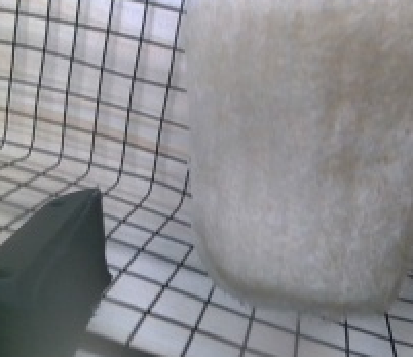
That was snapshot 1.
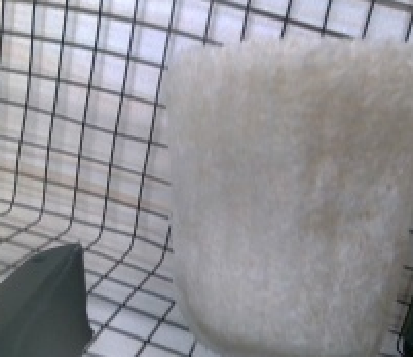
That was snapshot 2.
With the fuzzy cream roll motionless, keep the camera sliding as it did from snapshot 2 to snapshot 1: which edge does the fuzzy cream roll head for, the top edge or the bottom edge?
the top edge

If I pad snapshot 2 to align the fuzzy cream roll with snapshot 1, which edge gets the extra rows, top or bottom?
bottom

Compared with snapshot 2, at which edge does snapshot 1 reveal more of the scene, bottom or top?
bottom

